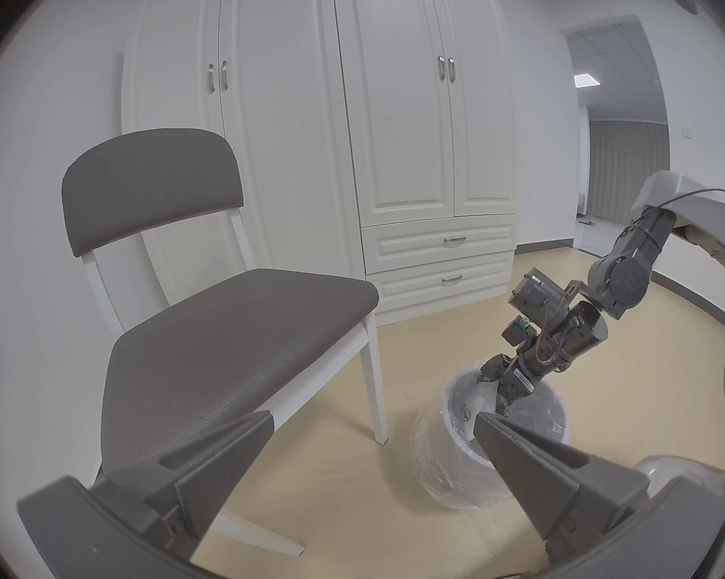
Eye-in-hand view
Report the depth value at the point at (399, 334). 93 cm
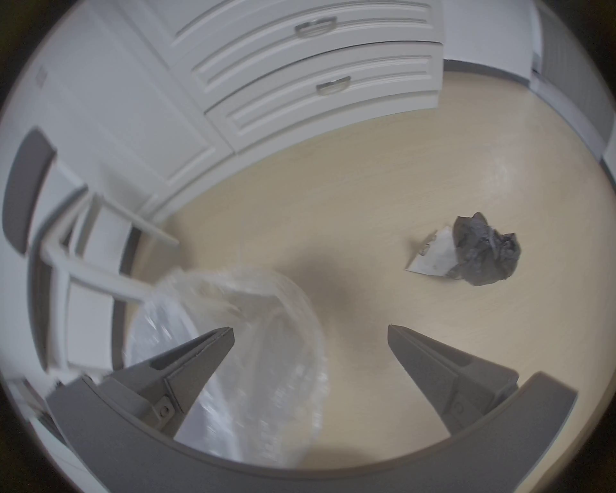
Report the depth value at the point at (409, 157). 38 cm
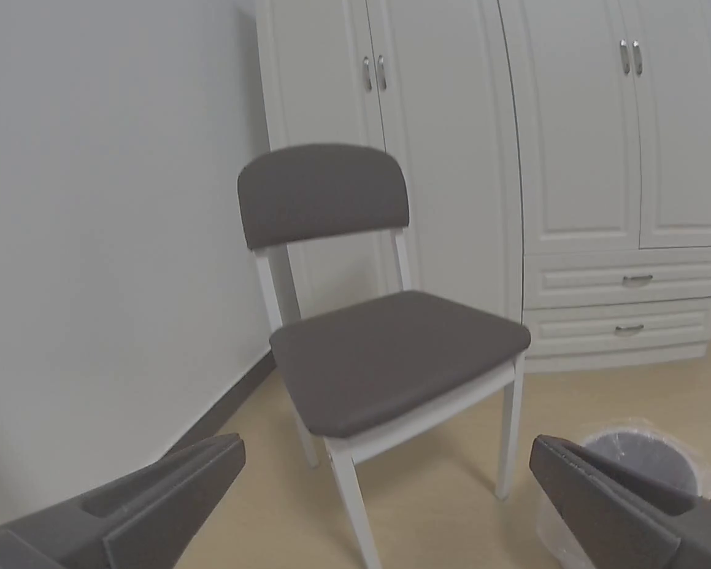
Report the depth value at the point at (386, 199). 72 cm
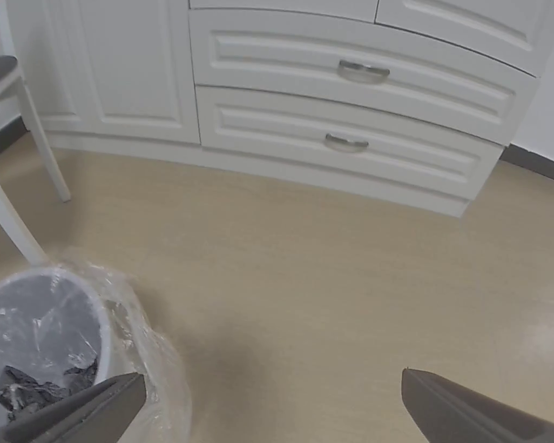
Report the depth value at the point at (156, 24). 56 cm
